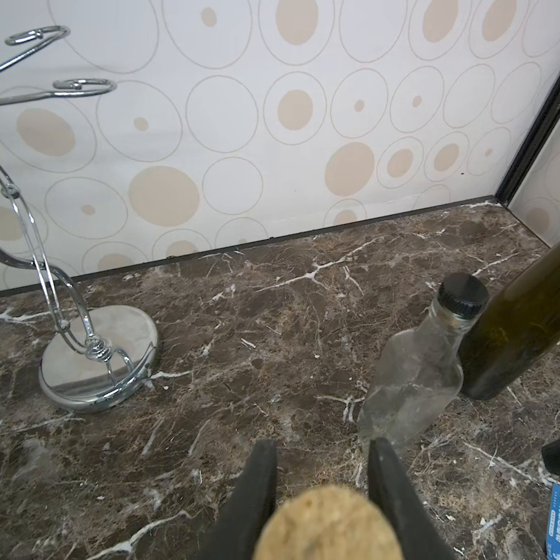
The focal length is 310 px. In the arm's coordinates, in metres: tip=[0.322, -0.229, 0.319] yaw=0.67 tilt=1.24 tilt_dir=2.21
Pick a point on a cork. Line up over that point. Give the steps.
Cork: at (326, 523)
Where the gripper would land: (293, 557)
Error right in the picture ≈ -0.001 m
Error up in the picture ≈ -0.019 m, after correcting for the viewing angle (in raw pixels, the point is above the landing spot)
Picture right, in the arm's axes = (cos(yaw), sin(yaw)) = (cos(0.67), sin(0.67)) = (0.784, 0.621)
Picture up, in the arm's axes = (-sin(yaw), cos(yaw)) = (-0.621, 0.784)
Move = error right · picture right + error up · picture up = -0.001 · (0.784, 0.621) + (-0.019) · (-0.621, 0.784) = (0.011, -0.016) m
Goal = tip + move = (0.322, -0.229) + (0.011, -0.016) = (0.333, -0.245) m
Distance to move = √(0.011² + (-0.016)²) = 0.019 m
Already lined up (within 0.02 m)? 0.019 < 0.02, so yes
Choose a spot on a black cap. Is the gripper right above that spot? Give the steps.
Black cap: at (464, 294)
Where the gripper would land: (293, 557)
Error right in the picture ≈ 0.091 m
Error up in the picture ≈ 0.096 m
Picture right, in the arm's axes = (cos(yaw), sin(yaw)) = (cos(0.67), sin(0.67)) = (0.784, 0.621)
Picture up, in the arm's axes = (-sin(yaw), cos(yaw)) = (-0.621, 0.784)
Move = error right · picture right + error up · picture up = 0.091 · (0.784, 0.621) + 0.096 · (-0.621, 0.784) = (0.012, 0.132) m
Goal = tip + move = (0.322, -0.229) + (0.012, 0.132) = (0.334, -0.097) m
Distance to move = √(0.012² + 0.132²) = 0.133 m
Lined up (within 0.02 m)? 0.133 ≥ 0.02, so no
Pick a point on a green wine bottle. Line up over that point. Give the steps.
Green wine bottle: at (554, 291)
Where the gripper would land: (293, 557)
Error right in the picture ≈ 0.231 m
Error up in the picture ≈ 0.167 m
Picture right, in the arm's axes = (cos(yaw), sin(yaw)) = (cos(0.67), sin(0.67)) = (0.784, 0.621)
Picture up, in the arm's axes = (-sin(yaw), cos(yaw)) = (-0.621, 0.784)
Move = error right · picture right + error up · picture up = 0.231 · (0.784, 0.621) + 0.167 · (-0.621, 0.784) = (0.077, 0.274) m
Goal = tip + move = (0.322, -0.229) + (0.077, 0.274) = (0.399, 0.045) m
Distance to move = √(0.077² + 0.274²) = 0.285 m
Already lined up (within 0.02 m)? 0.285 ≥ 0.02, so no
